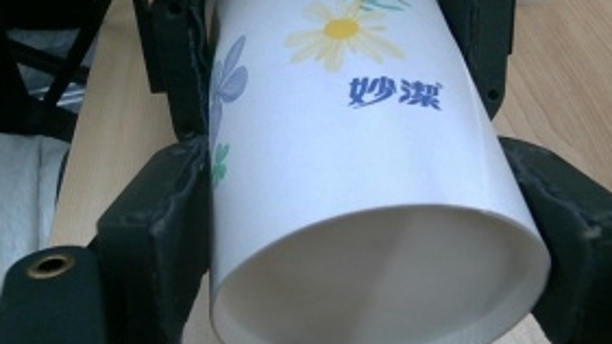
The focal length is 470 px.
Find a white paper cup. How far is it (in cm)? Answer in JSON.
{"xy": [380, 258], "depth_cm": 6.9}
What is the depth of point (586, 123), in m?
0.23
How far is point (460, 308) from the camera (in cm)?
7.8
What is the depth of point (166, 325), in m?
0.07
